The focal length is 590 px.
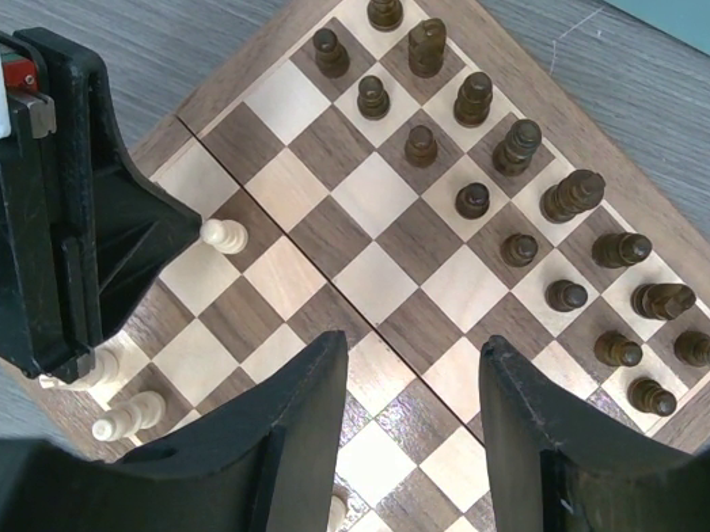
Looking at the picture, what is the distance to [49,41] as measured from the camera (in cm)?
15.6

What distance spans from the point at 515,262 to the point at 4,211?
7.58 inches

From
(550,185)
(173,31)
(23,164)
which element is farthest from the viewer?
(173,31)

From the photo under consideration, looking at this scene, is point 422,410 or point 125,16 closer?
point 422,410

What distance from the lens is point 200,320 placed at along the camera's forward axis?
288 millimetres

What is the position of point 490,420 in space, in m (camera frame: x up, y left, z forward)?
(-0.031, -0.027, 0.114)

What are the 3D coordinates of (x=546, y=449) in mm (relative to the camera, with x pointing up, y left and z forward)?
(-23, -24, 71)

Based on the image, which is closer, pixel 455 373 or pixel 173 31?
pixel 455 373

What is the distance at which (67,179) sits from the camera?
0.555 ft

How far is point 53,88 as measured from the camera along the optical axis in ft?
0.52

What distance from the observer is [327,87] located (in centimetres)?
28.5

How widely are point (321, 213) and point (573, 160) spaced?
0.12m

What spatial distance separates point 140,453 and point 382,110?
22.3cm

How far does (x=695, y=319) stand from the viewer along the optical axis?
0.26m

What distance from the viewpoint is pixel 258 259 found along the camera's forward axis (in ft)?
0.94

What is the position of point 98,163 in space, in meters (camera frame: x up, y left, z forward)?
(0.031, 0.076, 0.185)

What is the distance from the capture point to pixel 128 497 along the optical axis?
46mm

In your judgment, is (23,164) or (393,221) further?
(393,221)

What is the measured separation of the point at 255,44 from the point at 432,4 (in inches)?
3.42

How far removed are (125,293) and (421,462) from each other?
0.15m

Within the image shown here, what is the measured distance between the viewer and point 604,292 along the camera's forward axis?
0.867ft

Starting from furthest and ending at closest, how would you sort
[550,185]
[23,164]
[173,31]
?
[173,31] → [550,185] → [23,164]

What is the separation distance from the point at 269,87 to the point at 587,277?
0.578ft
